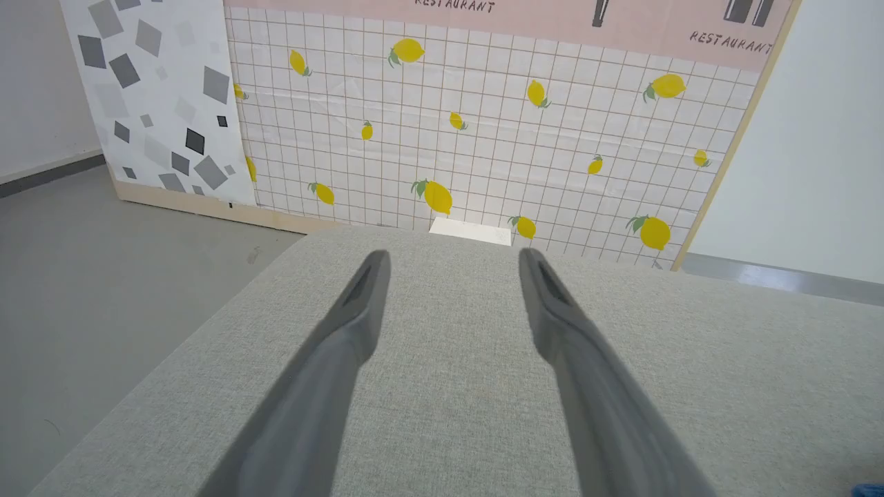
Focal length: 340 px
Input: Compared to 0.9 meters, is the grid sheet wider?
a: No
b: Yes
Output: a
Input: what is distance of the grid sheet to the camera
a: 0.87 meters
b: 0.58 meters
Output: a
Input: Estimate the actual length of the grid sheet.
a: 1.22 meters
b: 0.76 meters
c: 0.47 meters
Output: a
